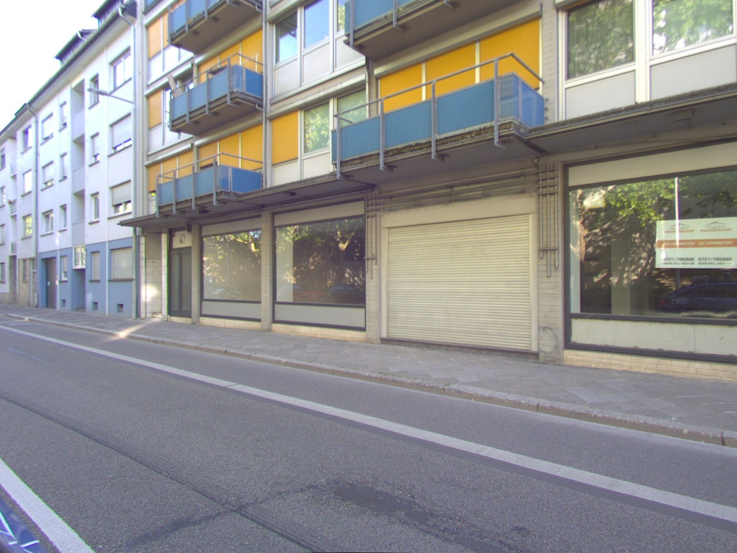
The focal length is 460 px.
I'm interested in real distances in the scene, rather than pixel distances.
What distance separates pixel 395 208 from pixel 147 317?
12.8 meters

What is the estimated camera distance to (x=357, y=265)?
2191cm

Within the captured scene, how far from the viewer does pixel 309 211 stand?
1209 centimetres

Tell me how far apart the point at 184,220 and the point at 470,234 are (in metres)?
10.9

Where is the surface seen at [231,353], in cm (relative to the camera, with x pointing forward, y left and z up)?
(1019, 307, -167)

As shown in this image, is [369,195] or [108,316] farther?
[108,316]

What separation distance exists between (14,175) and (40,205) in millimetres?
7823

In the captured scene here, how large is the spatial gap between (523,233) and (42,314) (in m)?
26.2

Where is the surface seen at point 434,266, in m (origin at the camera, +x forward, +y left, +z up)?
(9.61, -1.36, 0.21)

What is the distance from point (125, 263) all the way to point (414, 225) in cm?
1514

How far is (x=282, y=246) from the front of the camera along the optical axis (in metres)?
13.3

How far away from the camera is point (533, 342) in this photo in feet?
27.2

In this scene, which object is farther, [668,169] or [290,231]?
[290,231]

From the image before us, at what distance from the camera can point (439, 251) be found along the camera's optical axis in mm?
9530

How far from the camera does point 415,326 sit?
390 inches

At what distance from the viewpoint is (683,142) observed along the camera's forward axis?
22.5 ft

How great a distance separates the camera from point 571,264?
25.7 feet

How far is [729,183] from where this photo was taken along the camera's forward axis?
7612mm

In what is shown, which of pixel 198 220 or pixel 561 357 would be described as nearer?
pixel 561 357

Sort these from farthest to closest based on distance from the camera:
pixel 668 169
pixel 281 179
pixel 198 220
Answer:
pixel 198 220 > pixel 281 179 > pixel 668 169

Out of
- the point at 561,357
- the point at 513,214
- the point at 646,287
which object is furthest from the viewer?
the point at 646,287

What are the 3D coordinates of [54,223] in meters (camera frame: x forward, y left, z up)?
(26.06, 18.09, 2.97)

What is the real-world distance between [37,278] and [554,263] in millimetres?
31480
